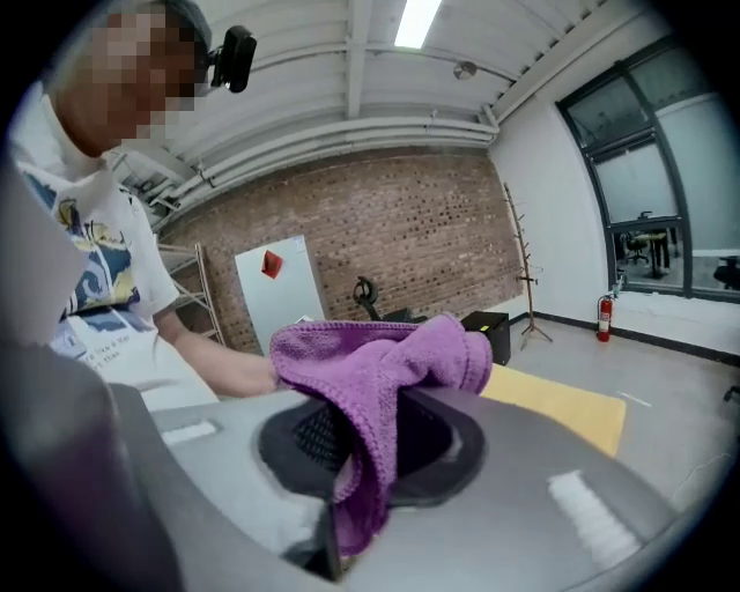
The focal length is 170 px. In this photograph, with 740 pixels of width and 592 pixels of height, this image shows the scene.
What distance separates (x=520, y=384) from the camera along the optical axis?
0.402 m

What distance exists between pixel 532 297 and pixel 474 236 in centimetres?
120.6

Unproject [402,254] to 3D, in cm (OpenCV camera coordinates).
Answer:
(29.9, -39.1, 178.6)

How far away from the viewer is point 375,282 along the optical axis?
177.3 cm

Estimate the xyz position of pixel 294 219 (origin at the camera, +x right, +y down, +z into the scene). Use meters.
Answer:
(-0.806, -0.740, 1.600)

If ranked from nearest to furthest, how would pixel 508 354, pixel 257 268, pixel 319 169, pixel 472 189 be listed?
pixel 257 268
pixel 508 354
pixel 319 169
pixel 472 189

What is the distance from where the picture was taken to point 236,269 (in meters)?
1.551

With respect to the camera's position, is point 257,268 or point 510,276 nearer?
point 257,268

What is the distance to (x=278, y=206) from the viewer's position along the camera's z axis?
1.562 metres

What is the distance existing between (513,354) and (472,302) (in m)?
0.748

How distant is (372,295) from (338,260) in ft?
2.790

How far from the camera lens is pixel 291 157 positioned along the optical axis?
4.512 ft

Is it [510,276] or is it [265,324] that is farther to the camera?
[510,276]

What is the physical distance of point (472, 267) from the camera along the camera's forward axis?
6.222ft

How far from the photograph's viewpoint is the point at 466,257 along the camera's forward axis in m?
1.878

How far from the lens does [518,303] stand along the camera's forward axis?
1.997 meters

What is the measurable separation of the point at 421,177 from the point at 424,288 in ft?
4.150

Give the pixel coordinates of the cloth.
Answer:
(387, 353)
